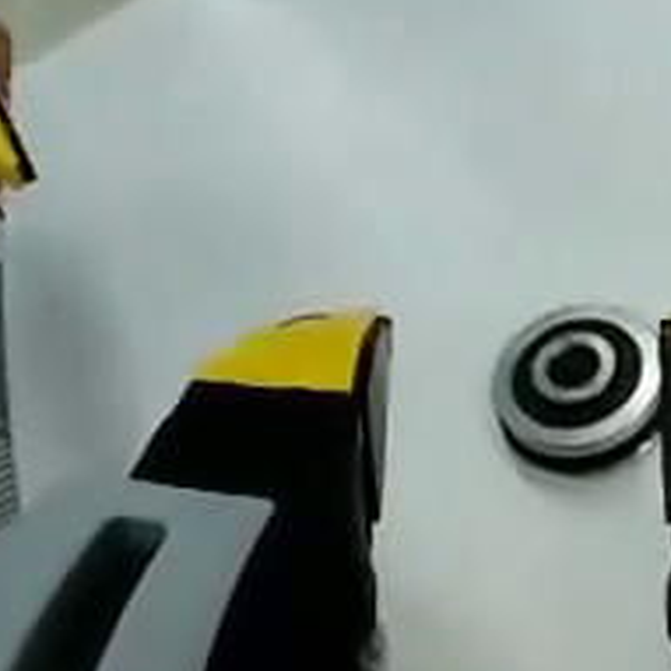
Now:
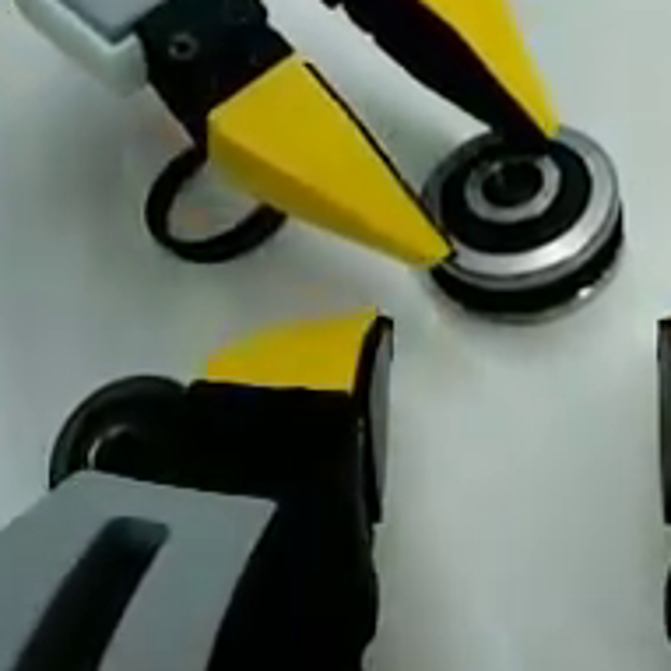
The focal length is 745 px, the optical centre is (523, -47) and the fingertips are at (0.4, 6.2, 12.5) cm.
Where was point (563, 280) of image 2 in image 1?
[619, 446]
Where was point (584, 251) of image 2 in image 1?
[638, 422]
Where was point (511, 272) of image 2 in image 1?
[574, 443]
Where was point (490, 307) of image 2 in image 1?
[554, 466]
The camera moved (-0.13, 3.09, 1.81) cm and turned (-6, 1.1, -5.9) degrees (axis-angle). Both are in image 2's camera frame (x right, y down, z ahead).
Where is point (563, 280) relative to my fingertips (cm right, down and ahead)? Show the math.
Match in image 1: (619, 446)
Lens distortion: too large to triangulate
Depth by eye ≈ 13.3 cm
Right of the camera ≈ 0.8 cm
Down from the camera ≈ 6.3 cm
From the fingertips = (right, down, depth) - fingertips = (0.8, 6.3, 13.3) - (0.4, 6.2, 12.5) = (0.4, 0.1, 0.8) cm
Would closing now pinch that exact spot? maybe
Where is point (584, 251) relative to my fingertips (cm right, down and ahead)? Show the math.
Match in image 1: (638, 422)
Lens distortion: too large to triangulate
Depth by eye ≈ 13.4 cm
Right of the camera ≈ 1.2 cm
Down from the camera ≈ 5.7 cm
From the fingertips = (right, down, depth) - fingertips = (1.2, 5.7, 13.4) - (0.4, 6.2, 12.5) = (0.8, -0.5, 0.9) cm
Would closing now pinch that exact spot? maybe
